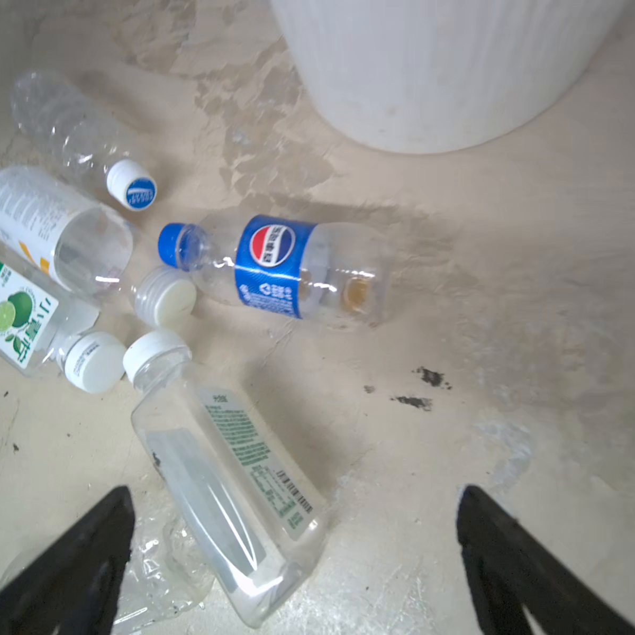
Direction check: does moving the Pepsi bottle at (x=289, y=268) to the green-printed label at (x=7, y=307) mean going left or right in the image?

Left

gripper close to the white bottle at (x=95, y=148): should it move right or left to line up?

Left

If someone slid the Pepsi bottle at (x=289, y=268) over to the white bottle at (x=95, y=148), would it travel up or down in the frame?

Up

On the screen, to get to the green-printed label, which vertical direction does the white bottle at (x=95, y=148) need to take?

Down

